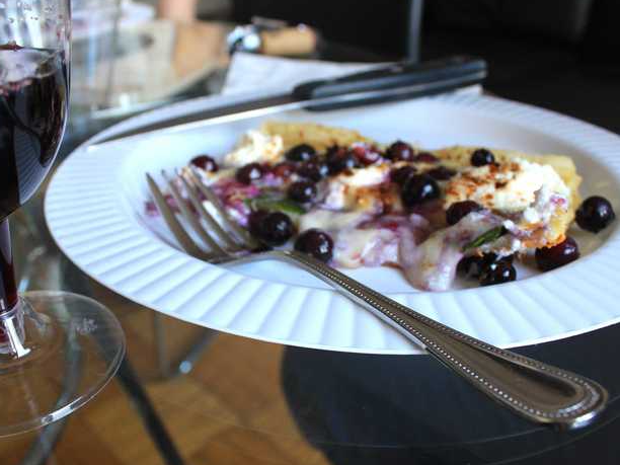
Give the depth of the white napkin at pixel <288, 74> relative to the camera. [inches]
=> approx. 22.9 inches
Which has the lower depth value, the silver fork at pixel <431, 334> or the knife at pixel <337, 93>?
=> the silver fork
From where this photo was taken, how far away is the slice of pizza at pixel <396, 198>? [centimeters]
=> approx. 42.1 centimeters
